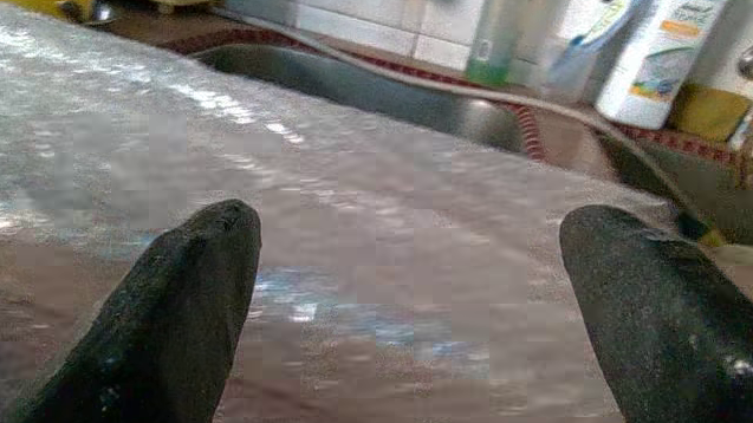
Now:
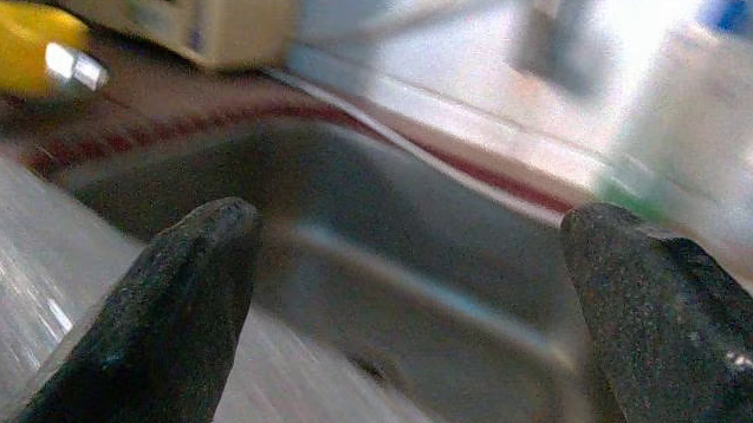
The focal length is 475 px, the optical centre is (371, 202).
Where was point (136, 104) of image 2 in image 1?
[134, 36]
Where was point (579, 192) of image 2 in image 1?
[455, 71]
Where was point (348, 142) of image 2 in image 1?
[287, 56]
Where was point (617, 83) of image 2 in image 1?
out of view
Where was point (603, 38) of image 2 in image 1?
out of view
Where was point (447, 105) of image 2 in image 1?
[355, 22]
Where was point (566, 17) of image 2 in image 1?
out of view
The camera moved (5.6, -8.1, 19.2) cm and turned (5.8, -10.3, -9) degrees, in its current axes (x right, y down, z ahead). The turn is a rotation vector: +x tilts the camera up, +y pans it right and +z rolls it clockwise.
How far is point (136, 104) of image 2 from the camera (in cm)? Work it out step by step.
In image 1: (134, 36)
Lens distortion: small
Corrected for the turn = (134, 36) rotated by (-5.8, 10.3, 9) degrees = (260, 72)
Parallax in x = 260 - 136 = 124 px
Pixels from centre = 260 - 371 = -111 px
Depth = (focal length * move right - pixels from centre * move ahead) / parallax = (475 * 5.6 - (-111) * 19.2) / 124 = (2660 - (-2131.2)) / 124 = 4791.2 / 124 = 38.6 cm
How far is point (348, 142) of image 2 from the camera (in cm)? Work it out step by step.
In image 1: (287, 56)
Lens distortion: small
Corrected for the turn = (287, 56) rotated by (-5.8, 10.3, 9) degrees = (393, 104)
Parallax in x = 393 - 348 = 45 px
Pixels from centre = 393 - 371 = 22 px
Depth = (focal length * move right - pixels from centre * move ahead) / parallax = (475 * 5.6 - 22 * 19.2) / 45 = (2660 - 422.4) / 45 = 2237.6 / 45 = 49.7 cm
